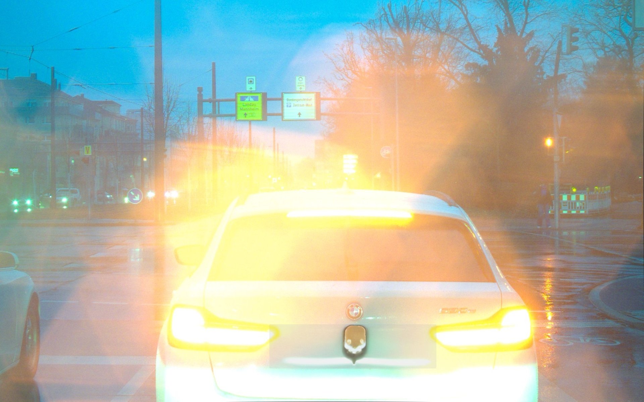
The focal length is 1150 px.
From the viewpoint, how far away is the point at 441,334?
4859 mm

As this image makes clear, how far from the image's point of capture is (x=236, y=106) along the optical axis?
6921cm

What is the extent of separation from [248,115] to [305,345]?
2542 inches

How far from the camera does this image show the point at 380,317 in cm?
487

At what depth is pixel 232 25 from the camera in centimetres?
6869

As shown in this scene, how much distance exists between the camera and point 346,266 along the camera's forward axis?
16.1 ft

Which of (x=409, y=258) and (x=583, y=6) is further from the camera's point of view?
(x=583, y=6)

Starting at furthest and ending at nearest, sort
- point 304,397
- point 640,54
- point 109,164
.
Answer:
point 109,164
point 640,54
point 304,397

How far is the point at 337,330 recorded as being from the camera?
16.0 ft

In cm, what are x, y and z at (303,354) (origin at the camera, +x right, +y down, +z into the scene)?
(-7, 66, 484)

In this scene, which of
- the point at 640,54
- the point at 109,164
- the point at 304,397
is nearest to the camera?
the point at 304,397

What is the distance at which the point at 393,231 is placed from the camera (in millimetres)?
4873

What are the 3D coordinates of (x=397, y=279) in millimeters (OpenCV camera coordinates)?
(330, 348, 4889)

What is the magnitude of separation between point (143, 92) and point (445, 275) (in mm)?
40680

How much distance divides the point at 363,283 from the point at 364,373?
376 mm

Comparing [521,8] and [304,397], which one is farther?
[521,8]

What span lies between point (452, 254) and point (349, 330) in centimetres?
55

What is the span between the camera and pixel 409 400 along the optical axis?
15.9 ft

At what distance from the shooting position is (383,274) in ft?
16.0

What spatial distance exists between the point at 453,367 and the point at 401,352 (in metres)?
0.23

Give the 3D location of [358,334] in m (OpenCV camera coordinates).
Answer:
(0.16, 0.58, 4.88)

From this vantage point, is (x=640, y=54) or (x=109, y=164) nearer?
(x=640, y=54)

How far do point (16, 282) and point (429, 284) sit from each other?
426 cm
